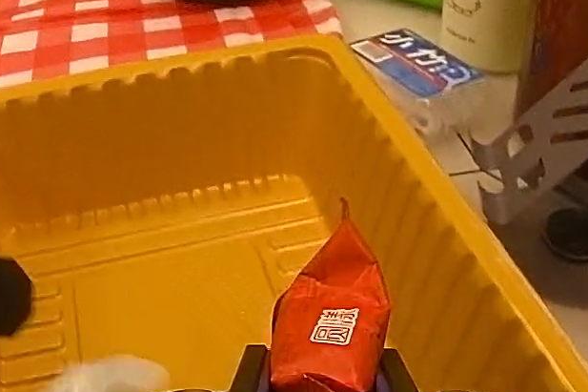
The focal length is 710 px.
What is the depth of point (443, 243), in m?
0.242
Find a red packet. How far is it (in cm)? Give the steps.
Location: (328, 365)
Edges: (268, 360), (376, 377)
Apparent span = sqrt((376 - 268)^2 + (377 - 360)^2) = 109 px
Real span ≈ 1.9 cm
Distance = focal length * real span / apparent span = 710 * 1.9 / 109 = 12.4 cm
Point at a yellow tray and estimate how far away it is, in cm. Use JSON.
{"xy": [171, 84], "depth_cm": 32.9}
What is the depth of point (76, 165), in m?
0.326
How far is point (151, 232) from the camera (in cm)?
32.8
